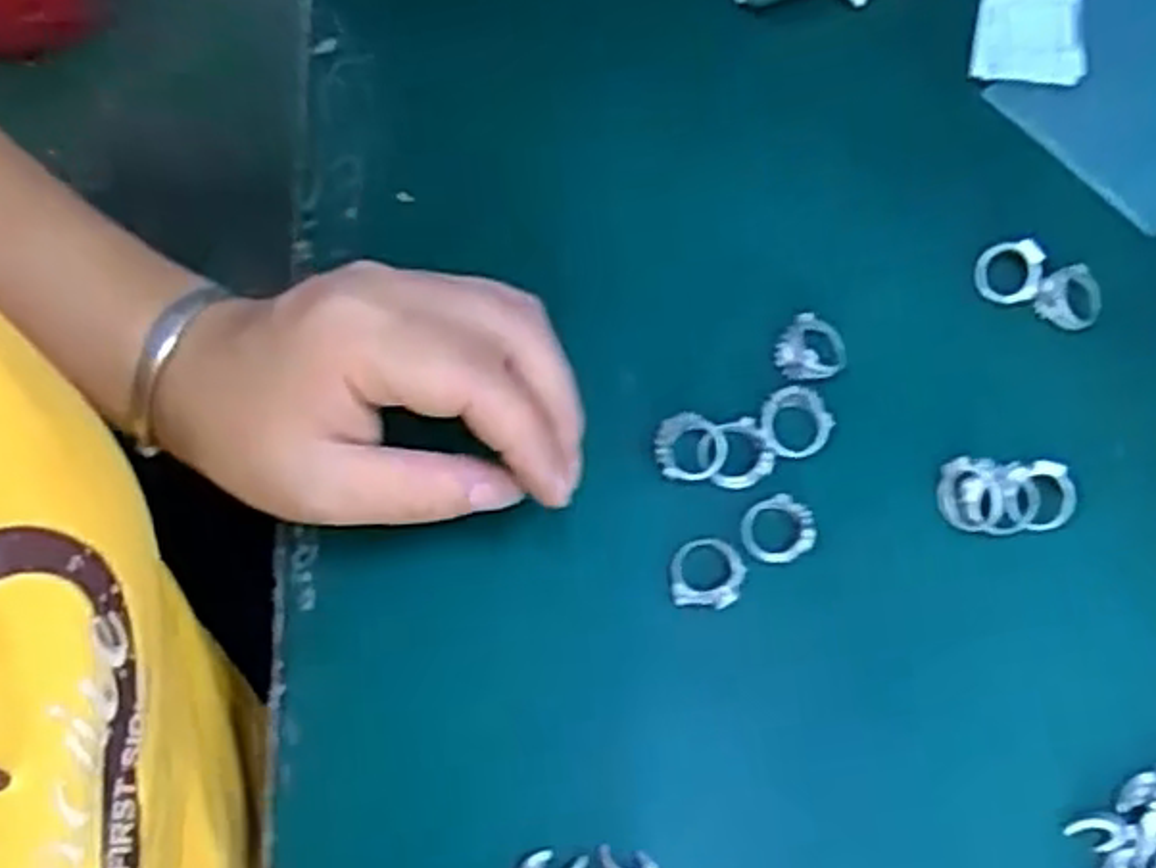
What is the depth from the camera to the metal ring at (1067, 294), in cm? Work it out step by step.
Opposite edges: (1032, 303), (1102, 302)
True span across the view ≈ 2.4 cm
Span in the image = √((1102 - 1032)² + (303 - 302)²) = 70 px
Focal length ≈ 1100 px
Depth = focal length × true span / span in the image = 1100 × 2.4 / 70 = 37.7 cm
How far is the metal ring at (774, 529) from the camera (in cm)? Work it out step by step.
Opposite edges: (739, 529), (817, 529)
True span across the view ≈ 2.5 cm
Span in the image = 817 - 739 = 78 px
Depth = focal length × true span / span in the image = 1100 × 2.5 / 78 = 35.3 cm
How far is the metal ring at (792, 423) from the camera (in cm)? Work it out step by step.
Opposite edges: (758, 423), (834, 423)
True span across the view ≈ 2.5 cm
Span in the image = 834 - 758 = 76 px
Depth = focal length × true span / span in the image = 1100 × 2.5 / 76 = 36.2 cm
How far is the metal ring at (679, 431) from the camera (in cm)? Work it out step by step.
Opposite edges: (652, 447), (727, 447)
True span across the view ≈ 2.4 cm
Span in the image = 727 - 652 = 75 px
Depth = focal length × true span / span in the image = 1100 × 2.4 / 75 = 35.2 cm
